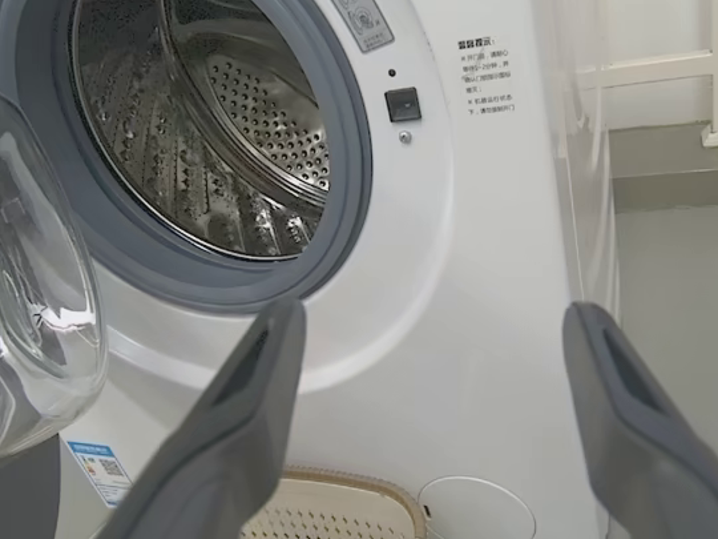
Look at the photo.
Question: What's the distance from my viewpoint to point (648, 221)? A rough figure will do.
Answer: 111 cm from the camera.

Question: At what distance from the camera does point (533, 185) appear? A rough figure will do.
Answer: Roughly 39 cm.

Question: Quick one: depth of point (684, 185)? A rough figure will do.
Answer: Estimated at 105 cm.

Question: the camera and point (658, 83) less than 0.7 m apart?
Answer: Nope

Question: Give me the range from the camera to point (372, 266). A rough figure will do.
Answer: Around 49 cm.

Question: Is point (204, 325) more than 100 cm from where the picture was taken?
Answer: Nope

